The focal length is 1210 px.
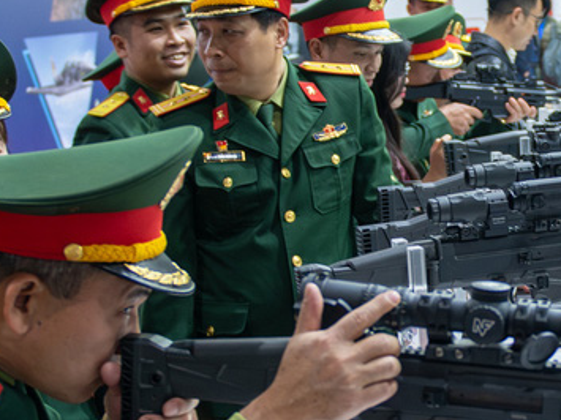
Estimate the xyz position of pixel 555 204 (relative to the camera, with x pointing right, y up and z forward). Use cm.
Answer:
(90, 2, 392)

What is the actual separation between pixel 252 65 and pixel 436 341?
2225 mm

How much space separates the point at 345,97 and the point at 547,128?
128cm

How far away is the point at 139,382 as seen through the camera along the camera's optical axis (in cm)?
205

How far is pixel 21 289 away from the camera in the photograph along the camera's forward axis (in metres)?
1.84

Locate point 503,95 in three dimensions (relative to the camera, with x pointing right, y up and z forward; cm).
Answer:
(131, 67, 707)

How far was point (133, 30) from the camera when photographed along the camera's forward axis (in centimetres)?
490

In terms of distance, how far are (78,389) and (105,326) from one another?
0.12 m

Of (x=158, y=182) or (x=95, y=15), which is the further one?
(x=95, y=15)

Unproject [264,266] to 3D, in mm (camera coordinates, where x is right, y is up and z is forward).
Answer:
(-48, -188, 4078)

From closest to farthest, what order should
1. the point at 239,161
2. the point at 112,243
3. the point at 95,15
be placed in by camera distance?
the point at 112,243
the point at 239,161
the point at 95,15

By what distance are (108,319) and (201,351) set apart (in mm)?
218

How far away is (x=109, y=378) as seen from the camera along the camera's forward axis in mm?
2012

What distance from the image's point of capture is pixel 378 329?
6.49ft

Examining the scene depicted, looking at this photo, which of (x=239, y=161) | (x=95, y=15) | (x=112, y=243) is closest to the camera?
(x=112, y=243)

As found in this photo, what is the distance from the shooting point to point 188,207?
160 inches

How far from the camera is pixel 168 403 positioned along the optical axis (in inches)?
81.2

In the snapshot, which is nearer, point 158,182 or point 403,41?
point 158,182

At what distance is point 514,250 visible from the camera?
3.89 m

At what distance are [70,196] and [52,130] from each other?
5.21 m

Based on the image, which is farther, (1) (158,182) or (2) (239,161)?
(2) (239,161)

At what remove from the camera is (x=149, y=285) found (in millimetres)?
1872

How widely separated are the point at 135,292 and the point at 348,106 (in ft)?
8.44
